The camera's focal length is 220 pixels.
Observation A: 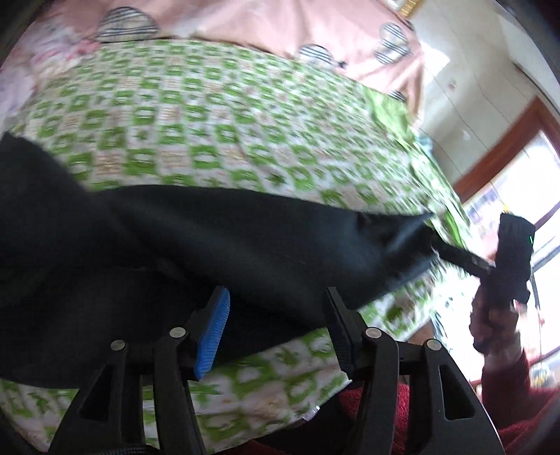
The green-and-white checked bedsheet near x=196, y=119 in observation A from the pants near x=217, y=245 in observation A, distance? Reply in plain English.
It comes to 21.5 centimeters.

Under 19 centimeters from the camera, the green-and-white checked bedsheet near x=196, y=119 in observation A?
No

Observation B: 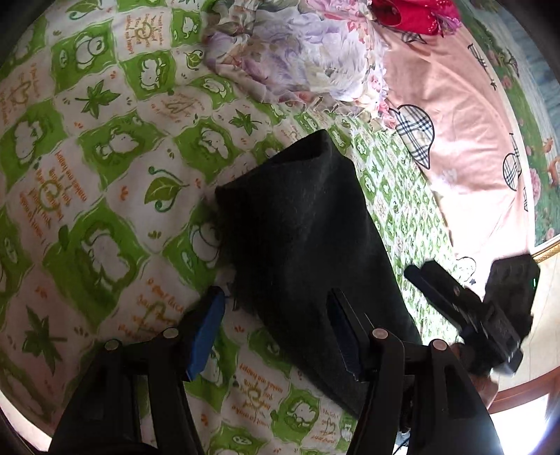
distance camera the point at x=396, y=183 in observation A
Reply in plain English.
The depth is 41.0 centimeters.

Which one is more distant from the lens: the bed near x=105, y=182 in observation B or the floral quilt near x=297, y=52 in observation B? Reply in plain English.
Farther: the floral quilt

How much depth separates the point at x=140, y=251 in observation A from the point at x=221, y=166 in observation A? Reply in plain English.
About 10.2 centimeters.

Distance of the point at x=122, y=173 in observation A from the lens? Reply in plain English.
Roughly 18.4 centimeters.

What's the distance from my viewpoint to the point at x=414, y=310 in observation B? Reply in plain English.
Depth: 31.7 centimeters.

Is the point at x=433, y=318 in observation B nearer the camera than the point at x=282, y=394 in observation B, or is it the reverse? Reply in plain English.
Looks like the point at x=282, y=394 in observation B.

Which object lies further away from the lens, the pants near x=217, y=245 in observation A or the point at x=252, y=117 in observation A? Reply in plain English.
It would be the point at x=252, y=117 in observation A.

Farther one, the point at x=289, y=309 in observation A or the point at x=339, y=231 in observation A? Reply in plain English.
Farther: the point at x=339, y=231 in observation A

